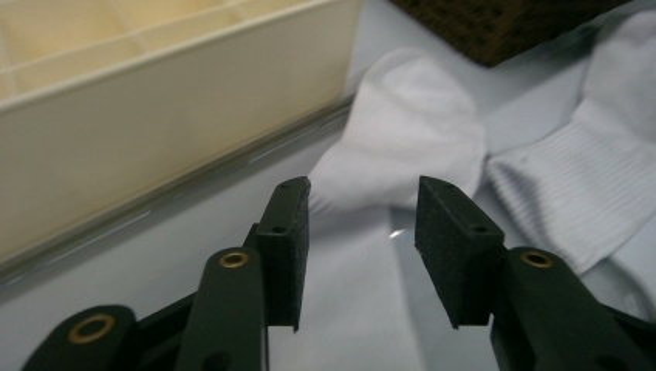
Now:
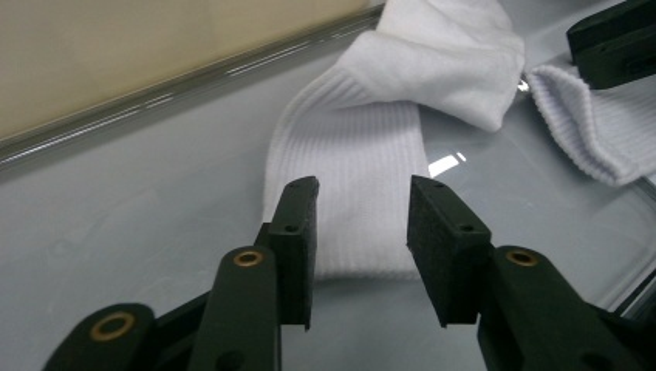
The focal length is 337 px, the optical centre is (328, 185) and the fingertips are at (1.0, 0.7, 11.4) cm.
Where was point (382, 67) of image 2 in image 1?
[345, 184]
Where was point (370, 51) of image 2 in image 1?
[334, 170]
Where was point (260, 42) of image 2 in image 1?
[242, 142]
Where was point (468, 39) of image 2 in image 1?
[430, 132]
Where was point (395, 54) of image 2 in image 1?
[356, 170]
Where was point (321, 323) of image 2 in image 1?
out of view
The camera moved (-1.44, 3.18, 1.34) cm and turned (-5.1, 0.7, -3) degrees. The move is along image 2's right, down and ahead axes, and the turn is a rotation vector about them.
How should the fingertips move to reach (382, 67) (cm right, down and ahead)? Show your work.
In image 1: (345, 184)
Lens distortion: small
Corrected for the turn = (345, 184) rotated by (5.1, -0.7, 3) degrees = (342, 155)
Parallax in y = 155 − 67 = 88 px
Pixels from centre = 155 − 185 = -30 px
Depth = (focal length × move down − pixels from centre × move ahead) / parallax = (337 × 3.18 − (-30) × 1.34) / 88 = (1071.66 − (-40.2)) / 88 = 1111.86 / 88 = 12.6 cm
Right of the camera = (x − centre x) × depth / focal length = (382 − 328) × 12.6 / 337 = 2.0 cm
Down from the camera = (y − centre y) × depth / focal length = (67 − 185) × 12.6 / 337 = -4.4 cm
From the fingertips = (right, down, depth) − fingertips = (2.0, -4.4, 12.6) − (1.0, 0.7, 11.4) = (1.0, -5.1, 1.2) cm
Is that point where the fingertips would close? no
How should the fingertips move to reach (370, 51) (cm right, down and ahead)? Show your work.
In image 1: (334, 170)
Lens distortion: small
Corrected for the turn = (334, 170) rotated by (5.1, -0.7, 3) degrees = (331, 140)
Parallax in y = 140 − 51 = 89 px
Pixels from centre = 140 − 185 = -45 px
Depth = (focal length × move down − pixels from centre × move ahead) / parallax = (337 × 3.18 − (-45) × 1.34) / 89 = (1071.66 − (-60.3)) / 89 = 1131.96 / 89 = 12.7 cm
Right of the camera = (x − centre x) × depth / focal length = (370 − 328) × 12.7 / 337 = 1.6 cm
Down from the camera = (y − centre y) × depth / focal length = (51 − 185) × 12.7 / 337 = -5.0 cm
From the fingertips = (right, down, depth) − fingertips = (1.6, -5.0, 12.7) − (1.0, 0.7, 11.4) = (0.6, -5.7, 1.3) cm
Is that point where the fingertips would close? no
